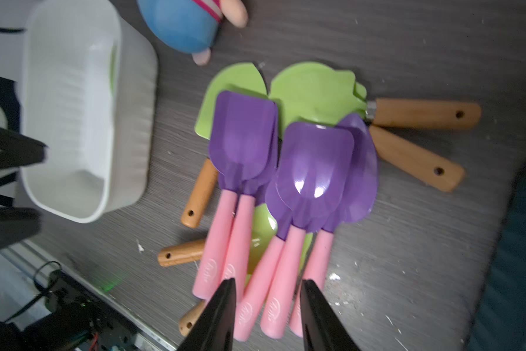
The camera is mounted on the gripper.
Operator: Which horizontal direction in the frame leads the outermost pink handle at 208,278 to the white storage box at 89,84?
Robot: left
Operator: To place the outermost pink handle at 208,278 at the purple shovel at 361,186, which direction across the image would it travel, left or right?
Robot: right
Operator: The outermost pink handle at 208,278 stays put; to reach it, must the white storage box at 89,84 move farther from the camera or closer to it?
Robot: closer
Operator: To reach where the white storage box at 89,84 sits, must the purple shovel at 361,186 move closer to the camera or farther from the camera?
Robot: farther
